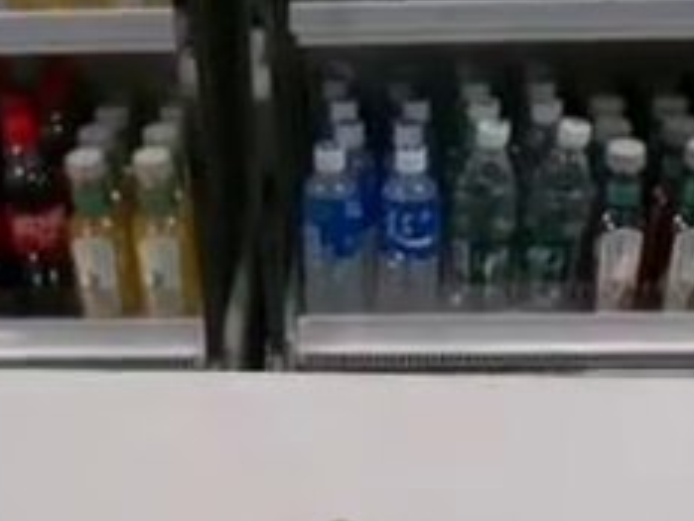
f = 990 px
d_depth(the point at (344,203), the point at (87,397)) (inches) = 29.1
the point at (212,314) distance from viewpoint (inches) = 40.9
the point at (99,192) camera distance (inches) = 40.6
